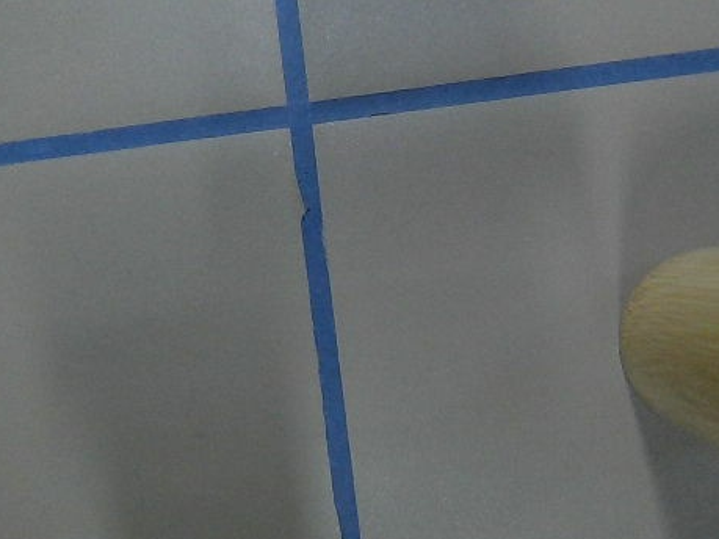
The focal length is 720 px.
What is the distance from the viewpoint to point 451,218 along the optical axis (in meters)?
0.322

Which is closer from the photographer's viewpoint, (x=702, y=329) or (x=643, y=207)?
(x=702, y=329)

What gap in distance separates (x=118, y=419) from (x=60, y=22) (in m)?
0.182

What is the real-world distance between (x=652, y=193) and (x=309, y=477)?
0.198 metres

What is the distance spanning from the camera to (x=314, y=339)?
1.072 feet

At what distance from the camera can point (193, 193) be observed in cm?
32.7

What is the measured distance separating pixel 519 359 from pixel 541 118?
0.107 m

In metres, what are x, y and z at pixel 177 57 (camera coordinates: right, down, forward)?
(-0.082, -0.095, 0.326)

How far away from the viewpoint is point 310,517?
329 mm

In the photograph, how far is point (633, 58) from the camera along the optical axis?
31.6cm

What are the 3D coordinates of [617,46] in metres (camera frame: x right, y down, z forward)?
(0.113, -0.098, 0.316)

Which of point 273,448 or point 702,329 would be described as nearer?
point 702,329

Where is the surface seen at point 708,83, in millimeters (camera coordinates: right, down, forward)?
(152, -81, 315)

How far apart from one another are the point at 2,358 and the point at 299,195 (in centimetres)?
15.7

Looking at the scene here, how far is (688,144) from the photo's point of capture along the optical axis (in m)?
0.316

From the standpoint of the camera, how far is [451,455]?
0.325m

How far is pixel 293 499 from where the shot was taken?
329 mm

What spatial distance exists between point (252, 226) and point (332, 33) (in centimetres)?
9.3

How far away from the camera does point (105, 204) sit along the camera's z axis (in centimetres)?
32.9

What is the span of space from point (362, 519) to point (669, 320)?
0.159 metres

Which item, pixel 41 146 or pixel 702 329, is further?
pixel 41 146
